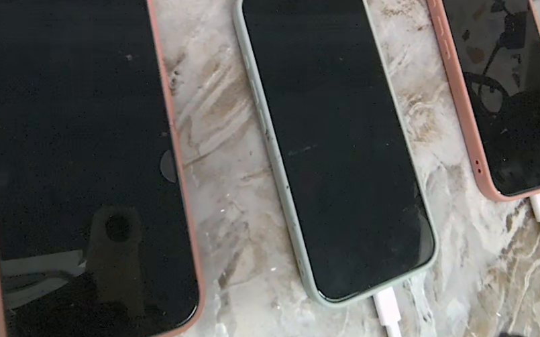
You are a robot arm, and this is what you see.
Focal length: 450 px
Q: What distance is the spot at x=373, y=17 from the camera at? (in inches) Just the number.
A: 9.8
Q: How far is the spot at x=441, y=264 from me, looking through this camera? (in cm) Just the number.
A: 24.2
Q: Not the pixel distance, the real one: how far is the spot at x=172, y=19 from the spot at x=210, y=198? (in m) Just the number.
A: 0.081
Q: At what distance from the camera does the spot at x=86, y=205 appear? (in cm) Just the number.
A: 18.0
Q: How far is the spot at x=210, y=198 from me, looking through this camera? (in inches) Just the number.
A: 8.1
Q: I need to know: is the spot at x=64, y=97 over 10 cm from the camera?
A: Yes.
